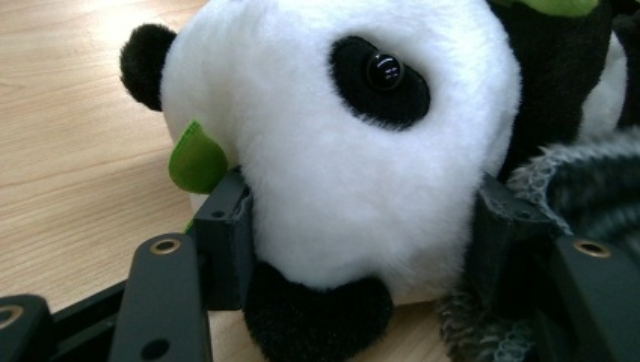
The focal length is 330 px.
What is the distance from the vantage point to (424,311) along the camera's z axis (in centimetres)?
14.5

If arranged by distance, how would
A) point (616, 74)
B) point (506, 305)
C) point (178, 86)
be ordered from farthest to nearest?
point (616, 74)
point (178, 86)
point (506, 305)

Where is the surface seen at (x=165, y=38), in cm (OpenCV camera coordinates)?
(-4.5, -4.2, 9.5)

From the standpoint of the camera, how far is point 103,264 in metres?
0.129

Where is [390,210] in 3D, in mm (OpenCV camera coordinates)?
(16, 7, 77)

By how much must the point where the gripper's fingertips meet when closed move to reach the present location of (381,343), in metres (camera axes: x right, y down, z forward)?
(0.015, 0.065, 0.023)

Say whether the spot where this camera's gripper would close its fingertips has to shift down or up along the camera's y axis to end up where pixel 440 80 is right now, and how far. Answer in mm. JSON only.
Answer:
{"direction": "up", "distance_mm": 31}

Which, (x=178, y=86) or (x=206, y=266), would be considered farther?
(x=178, y=86)

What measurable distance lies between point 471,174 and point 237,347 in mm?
103

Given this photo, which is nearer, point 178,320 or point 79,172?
point 178,320

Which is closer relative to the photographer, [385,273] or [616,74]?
[385,273]

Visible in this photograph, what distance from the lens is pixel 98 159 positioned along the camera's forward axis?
155mm

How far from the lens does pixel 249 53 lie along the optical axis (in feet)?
0.280

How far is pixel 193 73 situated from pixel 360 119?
0.174 feet

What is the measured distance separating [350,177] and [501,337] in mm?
54

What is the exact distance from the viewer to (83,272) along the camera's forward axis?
0.411 ft

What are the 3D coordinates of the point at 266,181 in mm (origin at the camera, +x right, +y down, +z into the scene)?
(-13, 0, 79)

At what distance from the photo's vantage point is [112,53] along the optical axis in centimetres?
20.0

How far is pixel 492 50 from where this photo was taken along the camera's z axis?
97 mm

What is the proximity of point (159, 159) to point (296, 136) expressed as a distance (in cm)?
10.8

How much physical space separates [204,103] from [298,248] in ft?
0.171

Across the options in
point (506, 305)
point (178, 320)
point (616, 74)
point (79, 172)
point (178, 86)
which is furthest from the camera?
point (79, 172)

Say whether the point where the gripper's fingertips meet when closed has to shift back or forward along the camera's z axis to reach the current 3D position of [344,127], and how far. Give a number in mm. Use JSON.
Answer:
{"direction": "back", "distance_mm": 23}

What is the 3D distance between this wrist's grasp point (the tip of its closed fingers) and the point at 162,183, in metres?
0.096

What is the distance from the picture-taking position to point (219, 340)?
0.401 ft

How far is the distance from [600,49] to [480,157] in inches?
3.04

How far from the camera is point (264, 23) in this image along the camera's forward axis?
84mm
